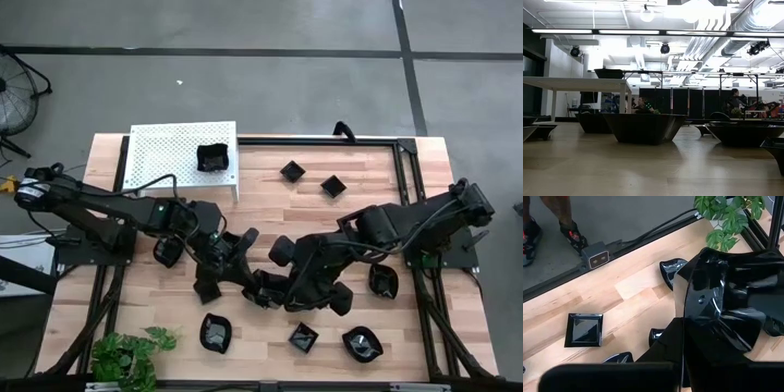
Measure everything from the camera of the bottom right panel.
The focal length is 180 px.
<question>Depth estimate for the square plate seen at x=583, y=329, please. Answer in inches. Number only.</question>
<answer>13</answer>
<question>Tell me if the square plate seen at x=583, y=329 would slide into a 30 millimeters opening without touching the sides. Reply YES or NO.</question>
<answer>NO</answer>
